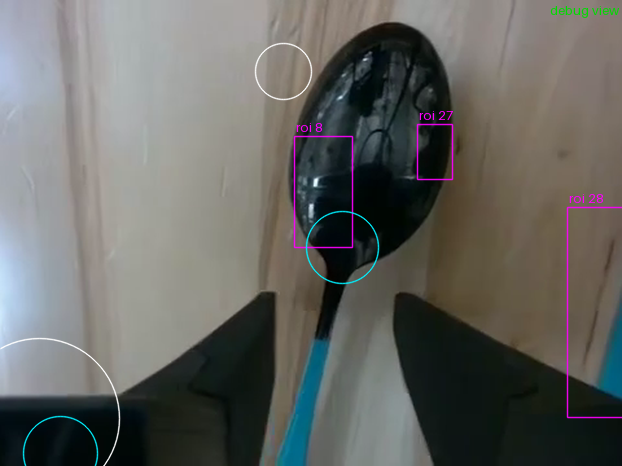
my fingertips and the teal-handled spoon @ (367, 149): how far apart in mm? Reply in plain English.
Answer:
Distance from the claw tips to the teal-handled spoon @ (367, 149) is estimated at 45 mm.
